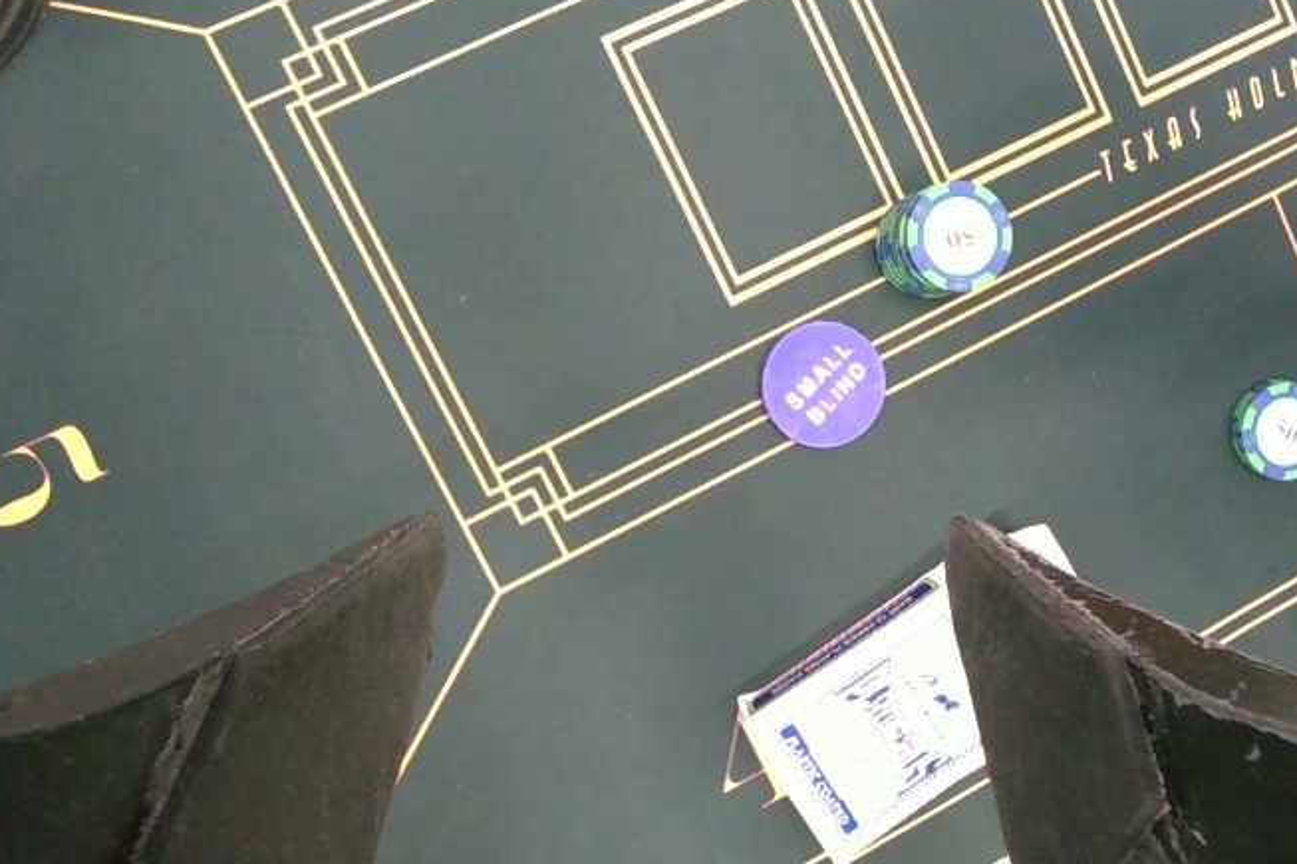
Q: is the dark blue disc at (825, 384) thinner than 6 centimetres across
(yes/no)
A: yes
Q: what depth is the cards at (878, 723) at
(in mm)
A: 310 millimetres
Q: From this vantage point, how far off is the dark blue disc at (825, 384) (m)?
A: 0.319 metres
